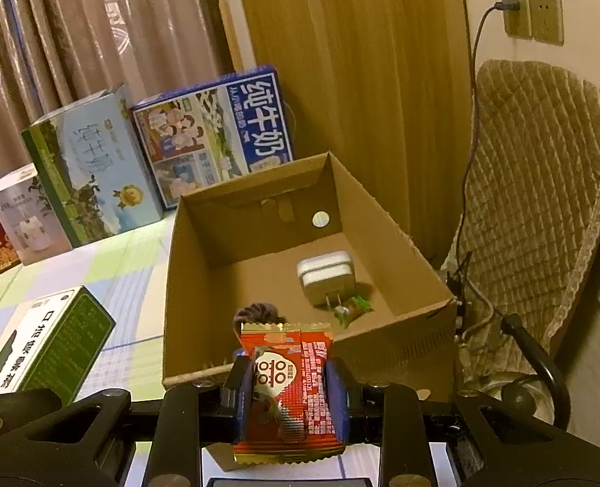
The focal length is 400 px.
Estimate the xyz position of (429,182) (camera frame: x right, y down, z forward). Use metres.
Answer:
(0.327, -0.158, 1.004)

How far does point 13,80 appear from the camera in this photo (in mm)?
1300

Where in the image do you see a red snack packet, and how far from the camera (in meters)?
(288, 383), 0.137 meters

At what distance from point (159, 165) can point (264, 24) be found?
352mm

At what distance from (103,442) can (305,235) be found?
541 millimetres

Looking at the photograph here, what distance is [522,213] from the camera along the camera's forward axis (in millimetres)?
730

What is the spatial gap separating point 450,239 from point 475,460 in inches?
44.05

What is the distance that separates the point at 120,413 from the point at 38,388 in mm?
101

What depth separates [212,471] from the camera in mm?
304

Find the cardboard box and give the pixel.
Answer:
(400, 240)

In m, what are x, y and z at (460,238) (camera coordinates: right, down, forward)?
(0.389, -0.015, 0.945)

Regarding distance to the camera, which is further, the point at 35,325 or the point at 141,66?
the point at 141,66

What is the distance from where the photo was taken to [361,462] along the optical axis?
0.29 m

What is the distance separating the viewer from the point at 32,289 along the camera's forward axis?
0.66 meters

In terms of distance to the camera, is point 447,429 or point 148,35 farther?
point 148,35

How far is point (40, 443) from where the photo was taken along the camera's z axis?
57 mm

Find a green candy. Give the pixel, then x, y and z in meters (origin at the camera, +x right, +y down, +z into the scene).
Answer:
(354, 309), at (0.061, 0.074, 0.461)

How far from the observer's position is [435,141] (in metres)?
0.95

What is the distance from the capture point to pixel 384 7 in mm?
766

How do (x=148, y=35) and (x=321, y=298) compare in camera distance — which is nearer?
(x=321, y=298)

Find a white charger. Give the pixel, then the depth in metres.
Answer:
(326,275), 0.453 metres
